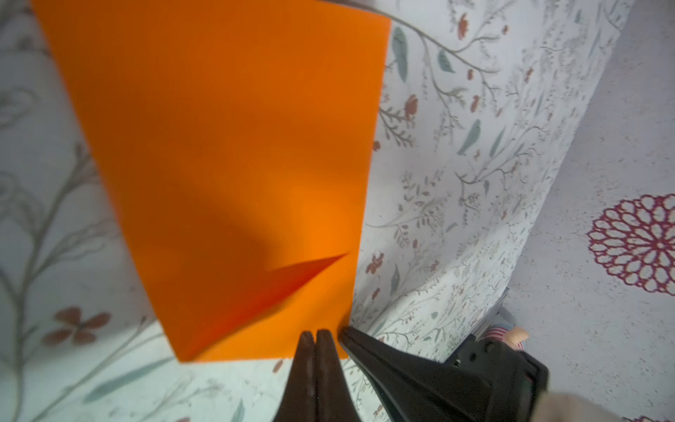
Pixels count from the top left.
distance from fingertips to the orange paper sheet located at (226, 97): 4 inches
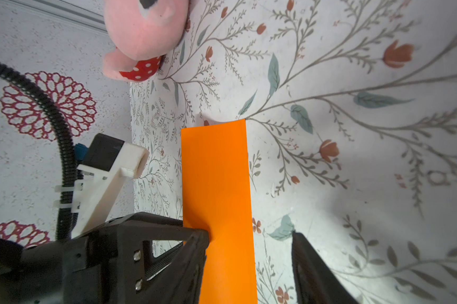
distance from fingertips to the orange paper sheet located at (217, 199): 4 inches
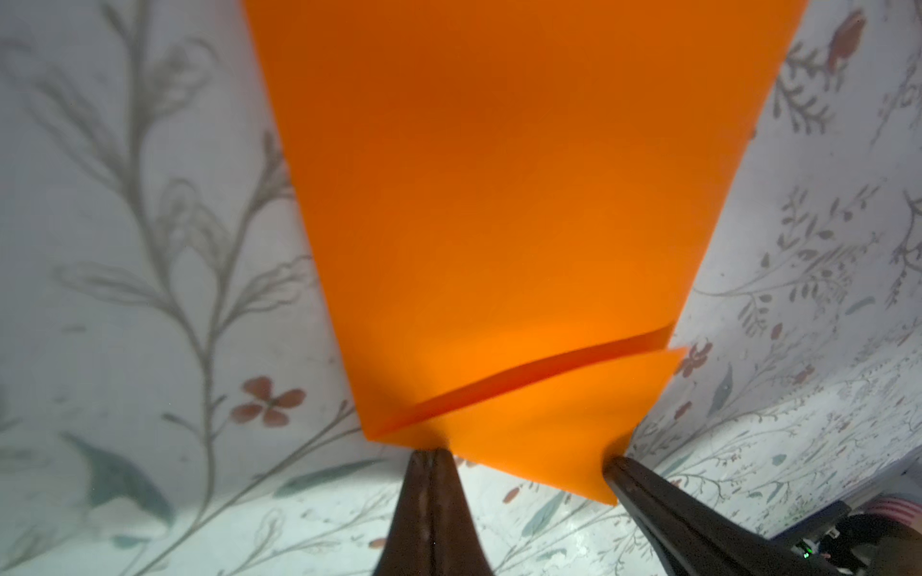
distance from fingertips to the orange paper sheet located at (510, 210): 3 inches
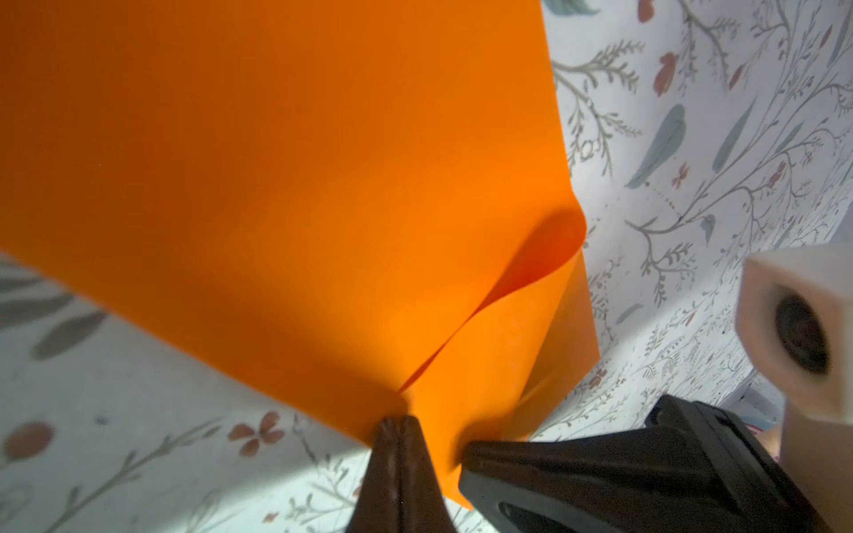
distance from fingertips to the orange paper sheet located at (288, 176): 3 inches
